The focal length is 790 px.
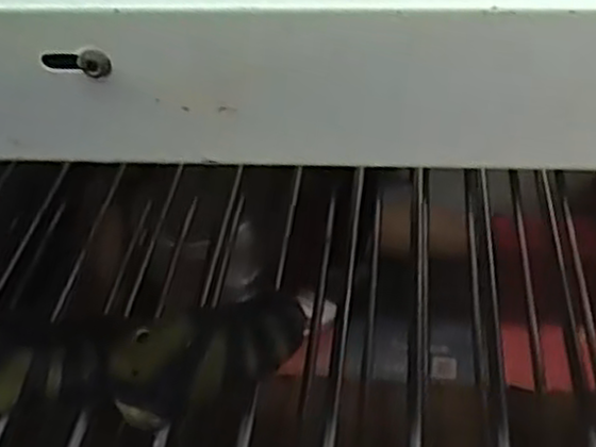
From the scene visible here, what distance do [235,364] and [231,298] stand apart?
0.052m

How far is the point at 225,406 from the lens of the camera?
62.1cm

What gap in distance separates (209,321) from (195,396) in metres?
0.057

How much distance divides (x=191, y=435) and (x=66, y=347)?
12.7 centimetres

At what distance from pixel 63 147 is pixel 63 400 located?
0.340 metres

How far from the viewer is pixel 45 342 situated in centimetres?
64.3

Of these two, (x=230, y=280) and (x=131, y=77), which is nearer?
(x=131, y=77)

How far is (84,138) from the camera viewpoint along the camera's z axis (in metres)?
0.363

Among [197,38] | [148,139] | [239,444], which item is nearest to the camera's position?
[197,38]

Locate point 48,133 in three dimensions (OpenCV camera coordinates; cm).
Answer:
(-11.3, -4.1, 36.6)

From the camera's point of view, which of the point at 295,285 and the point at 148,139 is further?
the point at 295,285

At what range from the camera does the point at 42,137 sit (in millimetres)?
368

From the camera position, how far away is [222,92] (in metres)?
0.343

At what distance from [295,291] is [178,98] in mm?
321

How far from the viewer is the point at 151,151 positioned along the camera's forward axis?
0.369 meters

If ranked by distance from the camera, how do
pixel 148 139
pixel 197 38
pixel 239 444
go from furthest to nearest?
pixel 239 444 → pixel 148 139 → pixel 197 38

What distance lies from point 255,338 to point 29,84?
33.8cm

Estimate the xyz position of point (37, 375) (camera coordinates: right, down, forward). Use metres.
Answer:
(-0.205, 0.119, 0.645)

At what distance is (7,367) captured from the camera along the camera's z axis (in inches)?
25.18

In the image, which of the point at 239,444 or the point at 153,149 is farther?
the point at 239,444

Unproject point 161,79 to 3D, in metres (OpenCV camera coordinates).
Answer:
(-0.059, -0.063, 0.343)

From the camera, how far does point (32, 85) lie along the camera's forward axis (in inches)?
13.74

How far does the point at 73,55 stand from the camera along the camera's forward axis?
340 mm
